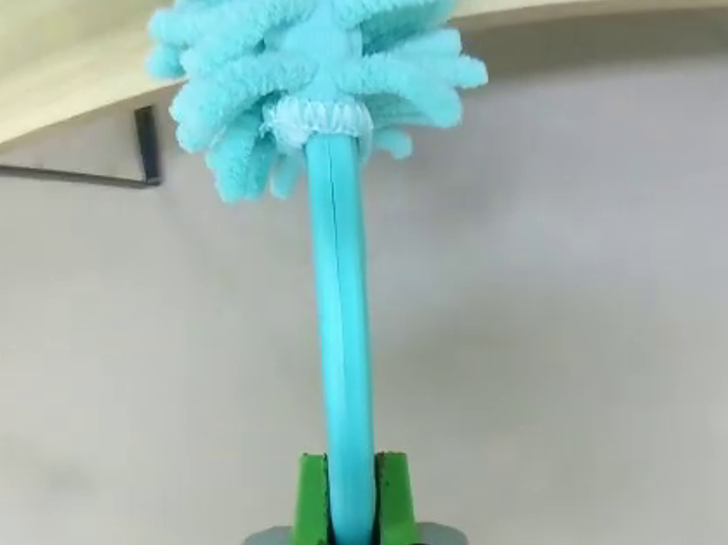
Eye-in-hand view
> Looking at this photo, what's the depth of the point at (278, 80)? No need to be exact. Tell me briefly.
Maybe 5 in.
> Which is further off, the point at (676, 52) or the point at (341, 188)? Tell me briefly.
I'd go with the point at (676, 52).
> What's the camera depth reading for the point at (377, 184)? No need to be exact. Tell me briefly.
I'd estimate 13 in.
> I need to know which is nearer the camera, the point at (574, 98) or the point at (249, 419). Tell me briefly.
the point at (574, 98)
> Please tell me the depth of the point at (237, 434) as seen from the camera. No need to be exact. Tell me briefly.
It's roughly 15 in from the lens.
